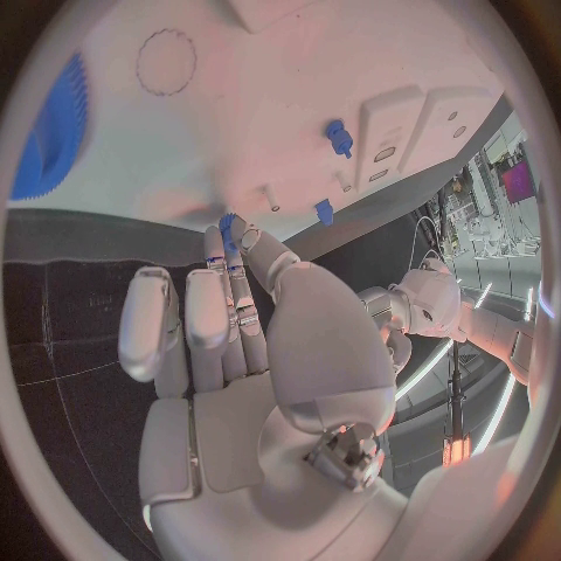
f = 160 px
Is distance camera to pixel (395, 167) smaller than 90 mm? Write 1 for yes and 0 for no. 0
What distance separates pixel (263, 165) from the camera? 101 mm
What distance separates pixel (209, 136) from the camera? 65 mm
Based on this photo, what's the distance between pixel (330, 119) and pixel (180, 203)? 113 mm
Pixel (205, 215) or pixel (180, 203), which one's closer? Pixel (180, 203)
Estimate depth: pixel (330, 119). 77 mm
Does pixel (188, 195) fall at a range of less than 150 mm from the camera? Write 1 for yes and 0 for no. 1
